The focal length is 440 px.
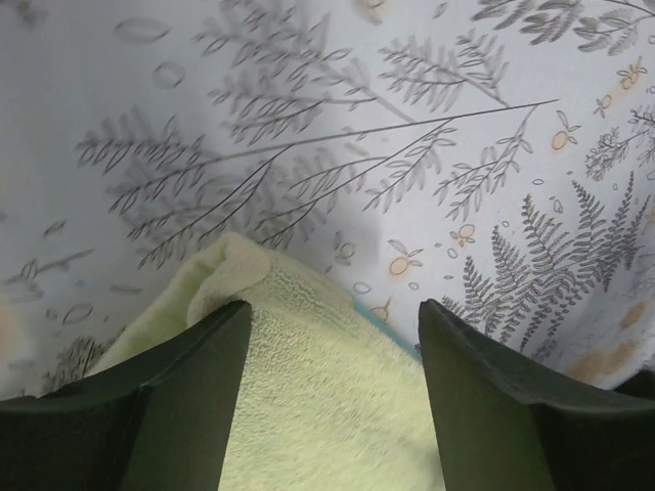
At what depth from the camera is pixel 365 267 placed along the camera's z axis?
0.572 feet

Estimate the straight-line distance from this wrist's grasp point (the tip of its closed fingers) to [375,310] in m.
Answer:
0.042

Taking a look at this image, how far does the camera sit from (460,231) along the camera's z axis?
18.8cm

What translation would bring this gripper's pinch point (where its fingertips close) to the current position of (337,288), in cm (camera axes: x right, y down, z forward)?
(0.2, -0.4, 2.1)

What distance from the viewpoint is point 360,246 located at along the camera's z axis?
16.9cm

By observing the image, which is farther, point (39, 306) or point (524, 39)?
point (524, 39)

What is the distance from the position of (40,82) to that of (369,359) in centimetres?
14.1

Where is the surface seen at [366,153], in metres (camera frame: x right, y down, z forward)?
(0.014, -0.032, 0.153)

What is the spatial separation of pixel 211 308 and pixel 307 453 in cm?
9.1

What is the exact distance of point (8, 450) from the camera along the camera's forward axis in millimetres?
48

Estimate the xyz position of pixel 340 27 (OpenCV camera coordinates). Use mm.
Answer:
(4, -65, 130)

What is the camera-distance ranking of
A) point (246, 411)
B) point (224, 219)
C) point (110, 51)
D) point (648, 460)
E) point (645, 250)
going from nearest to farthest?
point (648, 460), point (110, 51), point (224, 219), point (246, 411), point (645, 250)

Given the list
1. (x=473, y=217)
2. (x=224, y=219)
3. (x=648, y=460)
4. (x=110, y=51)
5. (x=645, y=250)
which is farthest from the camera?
(x=645, y=250)

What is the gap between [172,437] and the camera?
0.275 ft

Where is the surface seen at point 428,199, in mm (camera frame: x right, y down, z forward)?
(40, -18, 173)

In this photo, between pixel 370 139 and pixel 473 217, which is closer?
pixel 370 139

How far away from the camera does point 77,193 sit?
0.397ft

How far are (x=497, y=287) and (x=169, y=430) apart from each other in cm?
17.6

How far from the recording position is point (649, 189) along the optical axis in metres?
0.235

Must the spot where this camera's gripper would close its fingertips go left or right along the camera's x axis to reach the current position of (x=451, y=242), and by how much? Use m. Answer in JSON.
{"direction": "right", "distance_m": 0.052}

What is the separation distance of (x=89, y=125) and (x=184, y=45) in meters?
0.032

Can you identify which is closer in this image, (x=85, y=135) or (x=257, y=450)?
(x=85, y=135)

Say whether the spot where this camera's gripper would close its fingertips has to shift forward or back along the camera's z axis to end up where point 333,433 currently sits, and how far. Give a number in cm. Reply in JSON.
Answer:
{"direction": "forward", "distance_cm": 4.1}

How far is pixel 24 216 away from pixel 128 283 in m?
0.033

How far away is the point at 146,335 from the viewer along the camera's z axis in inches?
5.57

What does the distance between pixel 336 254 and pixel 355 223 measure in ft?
0.045

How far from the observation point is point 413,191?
168 millimetres
